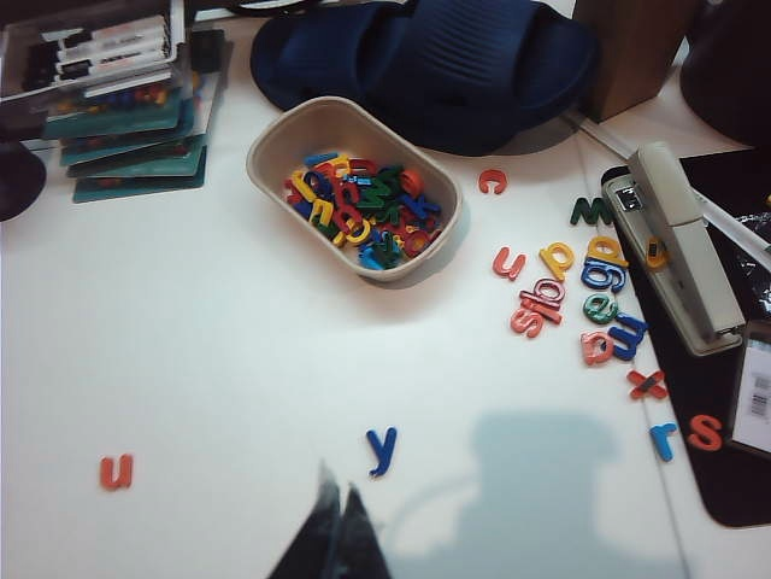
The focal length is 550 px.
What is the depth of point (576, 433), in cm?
38.8
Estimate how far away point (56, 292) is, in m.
0.487
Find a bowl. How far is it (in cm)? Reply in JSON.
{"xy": [328, 123], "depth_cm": 49.7}
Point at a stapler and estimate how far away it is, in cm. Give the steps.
Pixel: (652, 199)
Edges: (631, 157), (723, 349)
Apparent span = sqrt((723 - 631)^2 + (349 - 157)^2) = 213 px
Real span: about 15.5 cm
Distance = focal length * real span / apparent span = 550 * 15.5 / 213 = 40.0 cm
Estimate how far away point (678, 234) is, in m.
0.388
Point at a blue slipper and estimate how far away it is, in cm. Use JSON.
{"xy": [459, 75], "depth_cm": 43.0}
